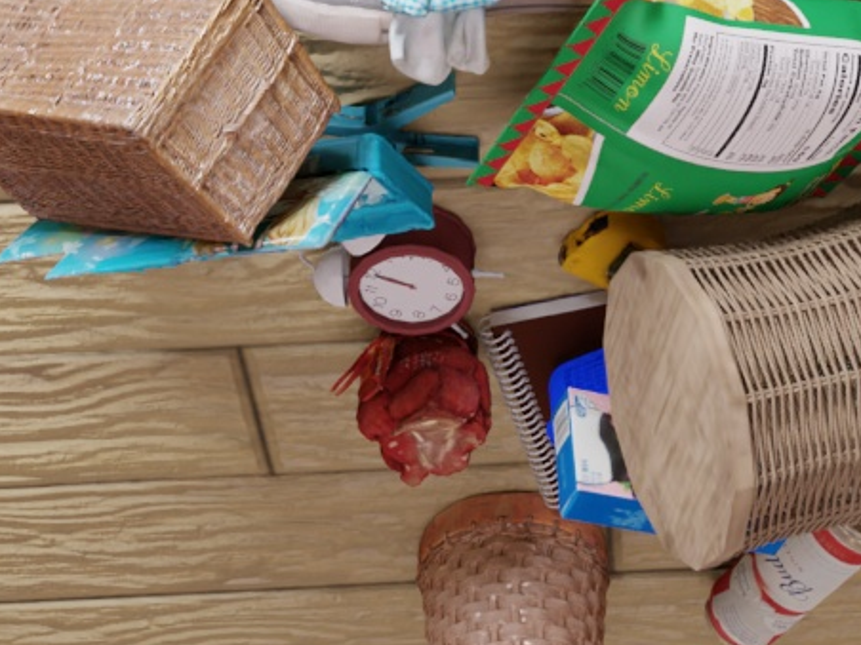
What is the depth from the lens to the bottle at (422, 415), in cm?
117.8
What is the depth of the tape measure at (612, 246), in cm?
115.1
